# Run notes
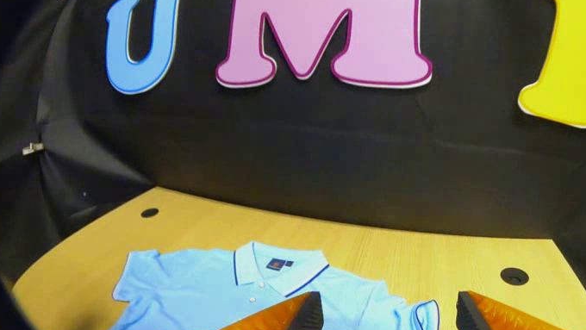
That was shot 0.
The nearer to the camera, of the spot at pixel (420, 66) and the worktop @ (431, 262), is the spot at pixel (420, 66).
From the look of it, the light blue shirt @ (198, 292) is 395 mm from the camera.
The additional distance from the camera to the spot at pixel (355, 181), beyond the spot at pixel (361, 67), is 115 mm.
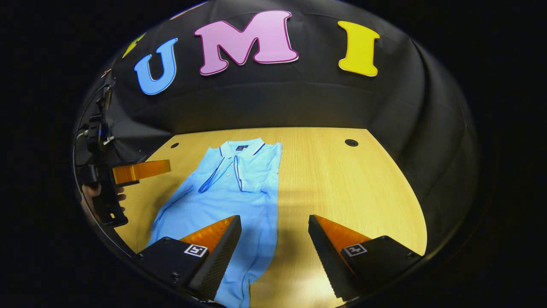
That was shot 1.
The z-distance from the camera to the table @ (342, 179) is 313 mm.
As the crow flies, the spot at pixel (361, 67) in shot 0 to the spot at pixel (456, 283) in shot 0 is 405 mm.
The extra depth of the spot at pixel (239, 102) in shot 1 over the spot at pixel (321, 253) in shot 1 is 413 mm.
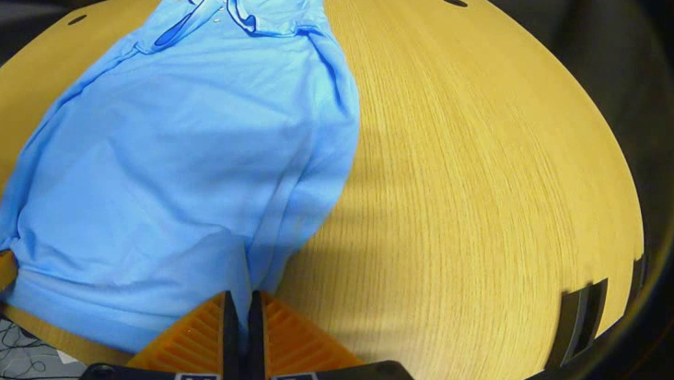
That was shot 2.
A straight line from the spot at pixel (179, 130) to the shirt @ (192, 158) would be 36 mm long.
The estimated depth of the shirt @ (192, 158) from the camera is 185 mm.
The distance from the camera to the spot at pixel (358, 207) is 175 mm.
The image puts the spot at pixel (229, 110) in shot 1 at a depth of 531 mm.
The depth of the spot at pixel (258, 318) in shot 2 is 110 mm.
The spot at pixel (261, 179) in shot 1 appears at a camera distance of 340 mm.
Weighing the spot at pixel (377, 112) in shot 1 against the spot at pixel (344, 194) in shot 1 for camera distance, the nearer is the spot at pixel (344, 194) in shot 1.
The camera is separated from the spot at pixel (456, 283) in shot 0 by 335 mm.
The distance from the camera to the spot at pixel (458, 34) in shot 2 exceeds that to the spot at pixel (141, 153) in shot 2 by 155 mm.
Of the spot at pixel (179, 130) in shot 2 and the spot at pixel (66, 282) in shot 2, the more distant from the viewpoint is the spot at pixel (179, 130) in shot 2.
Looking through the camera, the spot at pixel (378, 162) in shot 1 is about 344 mm away.
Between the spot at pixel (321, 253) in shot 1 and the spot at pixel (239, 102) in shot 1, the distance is 565 mm.
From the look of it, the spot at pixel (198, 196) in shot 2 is 169 mm from the camera.
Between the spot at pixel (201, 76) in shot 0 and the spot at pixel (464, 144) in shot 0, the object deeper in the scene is the spot at pixel (201, 76) in shot 0.
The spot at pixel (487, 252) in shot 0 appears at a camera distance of 385 mm.
